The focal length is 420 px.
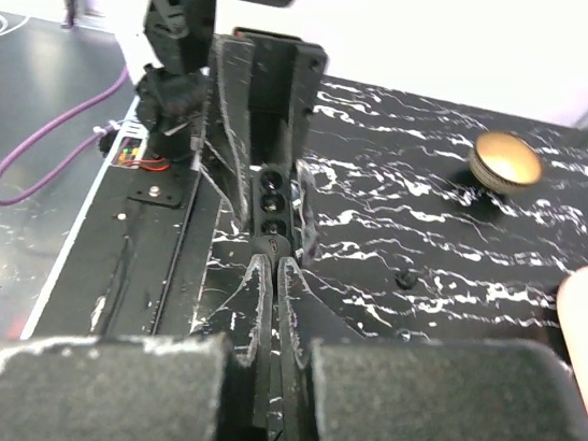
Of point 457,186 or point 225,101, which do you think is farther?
point 457,186

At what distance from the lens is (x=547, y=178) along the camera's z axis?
0.733m

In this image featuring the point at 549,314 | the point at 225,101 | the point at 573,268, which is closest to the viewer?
the point at 225,101

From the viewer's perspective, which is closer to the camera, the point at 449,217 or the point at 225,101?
the point at 225,101

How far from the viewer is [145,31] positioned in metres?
0.398

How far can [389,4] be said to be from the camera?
2.315ft

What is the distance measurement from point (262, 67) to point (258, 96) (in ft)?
0.068

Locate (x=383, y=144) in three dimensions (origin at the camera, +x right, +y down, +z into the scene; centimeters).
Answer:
(14.8, -12.6, 70.1)

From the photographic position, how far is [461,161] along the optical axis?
71.5 centimetres

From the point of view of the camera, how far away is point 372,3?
70.6 cm

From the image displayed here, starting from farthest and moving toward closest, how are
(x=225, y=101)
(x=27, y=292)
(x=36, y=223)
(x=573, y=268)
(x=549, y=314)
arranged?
(x=573, y=268)
(x=549, y=314)
(x=36, y=223)
(x=27, y=292)
(x=225, y=101)

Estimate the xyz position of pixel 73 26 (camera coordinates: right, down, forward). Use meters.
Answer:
(-0.395, -0.347, 0.726)

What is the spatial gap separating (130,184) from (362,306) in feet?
1.128

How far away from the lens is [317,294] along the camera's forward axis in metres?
0.105

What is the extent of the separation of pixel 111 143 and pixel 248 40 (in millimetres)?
404

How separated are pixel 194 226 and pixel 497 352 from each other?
53.8 cm

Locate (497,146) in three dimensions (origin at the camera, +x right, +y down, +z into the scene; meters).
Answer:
(0.319, -0.116, 0.666)

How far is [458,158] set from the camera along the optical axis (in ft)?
2.353

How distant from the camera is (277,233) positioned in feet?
0.841

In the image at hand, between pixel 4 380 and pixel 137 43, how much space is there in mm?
513

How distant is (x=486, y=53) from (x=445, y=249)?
40.0cm

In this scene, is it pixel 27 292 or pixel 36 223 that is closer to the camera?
pixel 27 292

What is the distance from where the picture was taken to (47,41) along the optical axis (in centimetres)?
69.2
